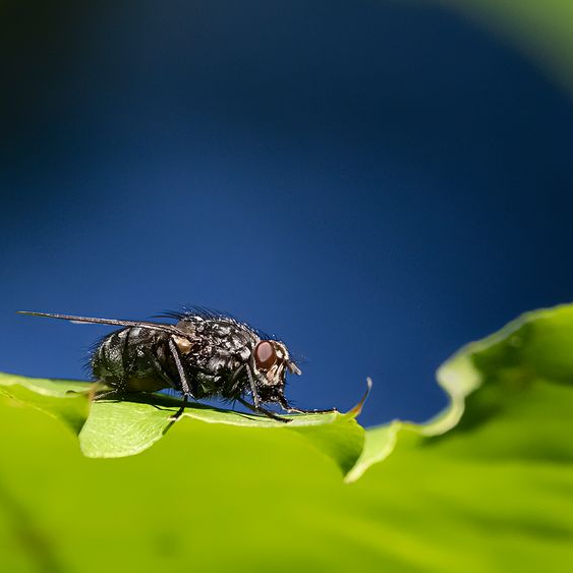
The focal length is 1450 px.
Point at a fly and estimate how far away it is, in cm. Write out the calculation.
Pixel: (193, 358)
Edges: (19, 312), (337, 410)
Apparent span = √((337 - 19)² + (410 - 312)²) = 333 px
Actual span ≈ 1.2 cm
Distance = focal length × actual span / apparent span = 1450 × 1.2 / 333 = 5.2 cm
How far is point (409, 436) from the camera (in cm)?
2.8
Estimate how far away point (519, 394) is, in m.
0.03
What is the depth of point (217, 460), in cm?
2.9
